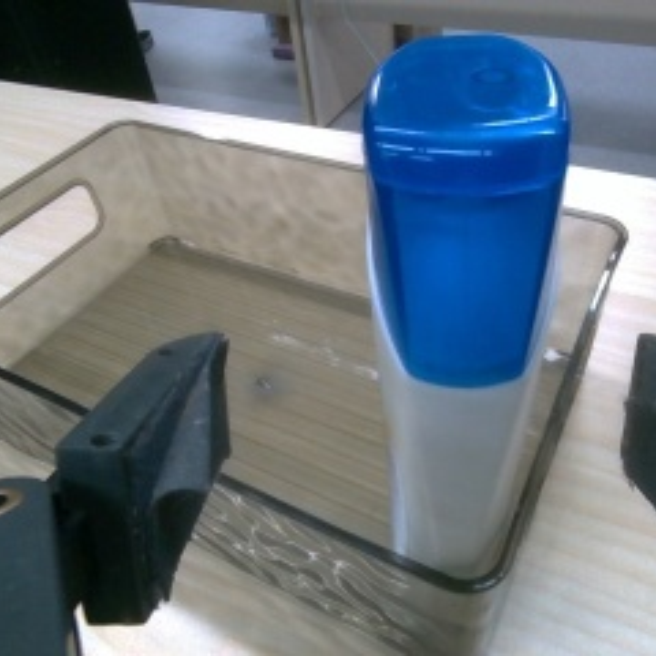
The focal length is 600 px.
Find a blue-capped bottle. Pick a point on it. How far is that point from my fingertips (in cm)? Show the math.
Where the fingertips would meet: pixel (417, 362), depth ≈ 11.2 cm
Blue-capped bottle: pixel (466, 110), depth ≈ 8.8 cm
Forward = object depth - fingertip depth = 8.8 - 11.2 = -2.4 cm
Right of the fingertips ≈ 0.5 cm
Down from the fingertips ≈ -3.9 cm
Straight-line distance = sqrt(forward^2 + right^2 + down^2) = sqrt((-2.4)^2 + 0.5^2 + (-3.9)^2) = 4.6 cm
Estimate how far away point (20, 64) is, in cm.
127.9
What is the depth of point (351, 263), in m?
0.313
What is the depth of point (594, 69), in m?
2.152
